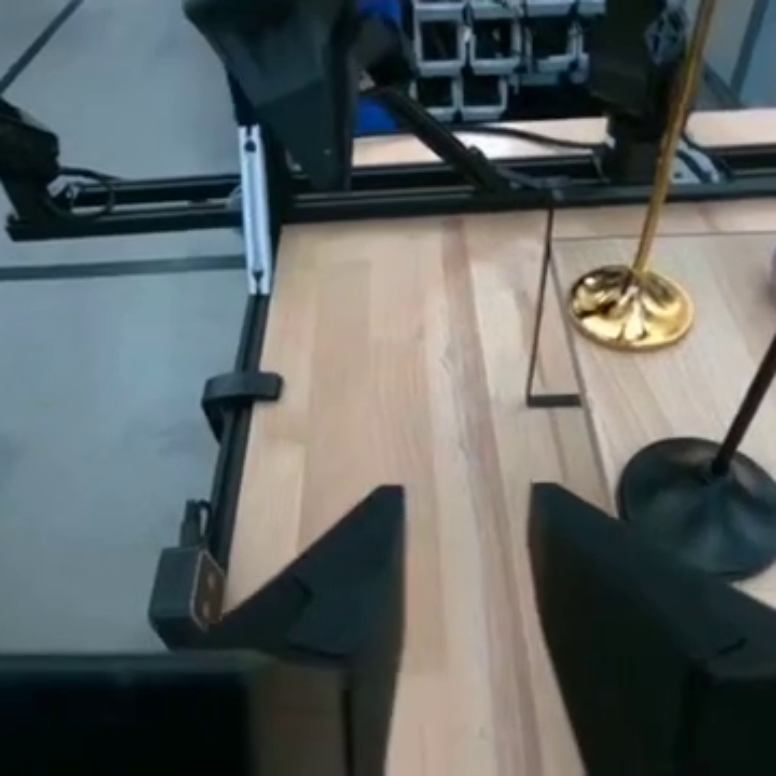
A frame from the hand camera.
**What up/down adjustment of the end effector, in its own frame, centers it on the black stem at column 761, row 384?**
It's 24 millimetres down in the gripper's frame.

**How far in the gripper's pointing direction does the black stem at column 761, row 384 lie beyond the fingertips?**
125 millimetres in the pointing direction.

